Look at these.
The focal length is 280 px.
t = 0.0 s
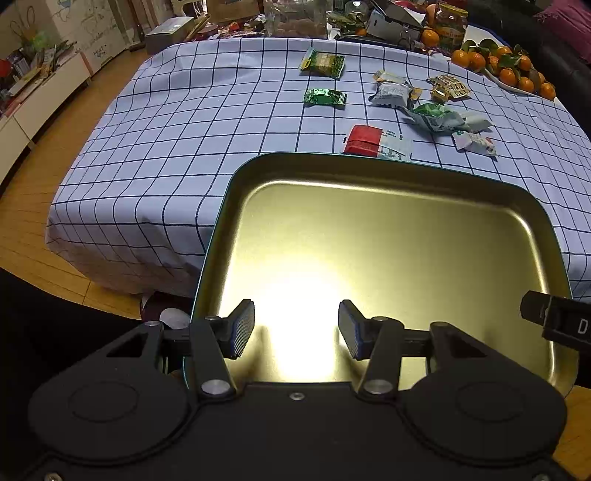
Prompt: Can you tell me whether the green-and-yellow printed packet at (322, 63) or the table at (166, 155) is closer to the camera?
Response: table

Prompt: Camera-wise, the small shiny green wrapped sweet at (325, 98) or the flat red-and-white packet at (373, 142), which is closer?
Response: flat red-and-white packet

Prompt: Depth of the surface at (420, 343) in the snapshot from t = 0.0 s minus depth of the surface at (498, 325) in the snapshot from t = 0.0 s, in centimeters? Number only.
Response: -8.7

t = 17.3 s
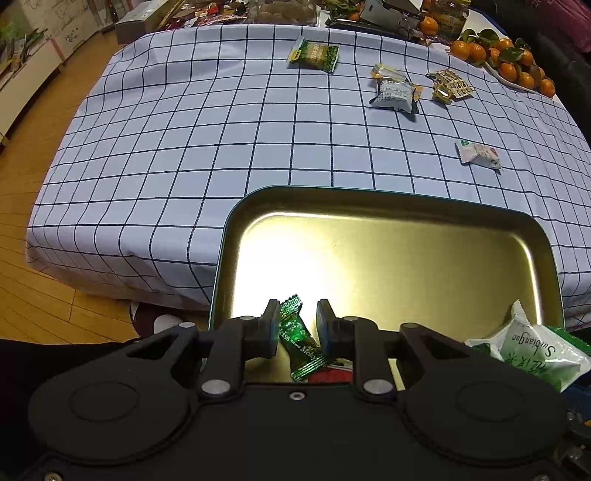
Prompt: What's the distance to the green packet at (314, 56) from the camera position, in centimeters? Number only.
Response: 32.1

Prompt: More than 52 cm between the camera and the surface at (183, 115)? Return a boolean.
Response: False

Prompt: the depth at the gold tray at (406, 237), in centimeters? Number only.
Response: 22.3

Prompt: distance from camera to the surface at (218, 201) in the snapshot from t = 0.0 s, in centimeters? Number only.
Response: 25.5

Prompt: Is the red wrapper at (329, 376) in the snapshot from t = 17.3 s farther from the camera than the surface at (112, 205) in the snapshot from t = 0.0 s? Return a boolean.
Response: False

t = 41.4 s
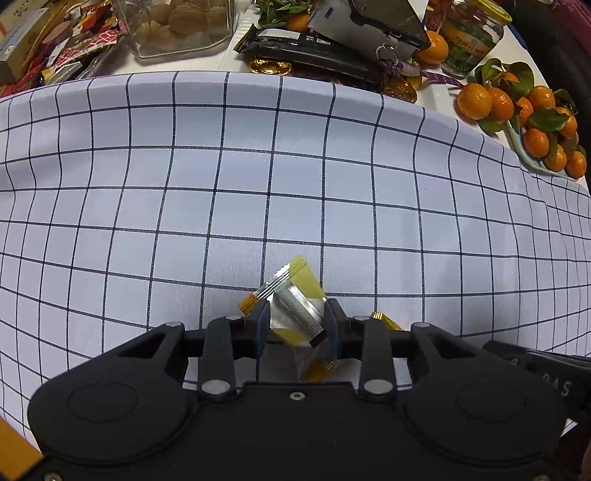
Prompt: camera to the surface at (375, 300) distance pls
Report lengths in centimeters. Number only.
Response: 19.3

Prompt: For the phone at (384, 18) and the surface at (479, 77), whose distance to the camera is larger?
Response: surface at (479, 77)

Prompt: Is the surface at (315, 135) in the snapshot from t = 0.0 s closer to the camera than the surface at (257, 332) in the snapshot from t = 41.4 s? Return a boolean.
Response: False

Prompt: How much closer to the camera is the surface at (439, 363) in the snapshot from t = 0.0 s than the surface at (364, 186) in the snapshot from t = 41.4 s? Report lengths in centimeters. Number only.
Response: 14.8

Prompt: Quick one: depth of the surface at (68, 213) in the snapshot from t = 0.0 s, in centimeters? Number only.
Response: 29.4

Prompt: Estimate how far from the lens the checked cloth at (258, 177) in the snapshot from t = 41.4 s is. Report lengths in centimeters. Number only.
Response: 20.5

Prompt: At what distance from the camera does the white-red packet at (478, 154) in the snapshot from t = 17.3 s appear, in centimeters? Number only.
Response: 25.6

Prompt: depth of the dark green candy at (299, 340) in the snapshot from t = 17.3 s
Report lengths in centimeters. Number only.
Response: 16.8

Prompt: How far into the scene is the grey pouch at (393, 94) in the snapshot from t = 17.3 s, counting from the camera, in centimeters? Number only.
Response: 28.2

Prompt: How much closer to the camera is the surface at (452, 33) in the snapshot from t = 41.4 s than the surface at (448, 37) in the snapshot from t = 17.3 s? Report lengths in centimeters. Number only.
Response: 16.9

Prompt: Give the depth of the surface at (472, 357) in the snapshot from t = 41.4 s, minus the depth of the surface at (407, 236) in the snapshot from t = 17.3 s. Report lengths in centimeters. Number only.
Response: -15.5

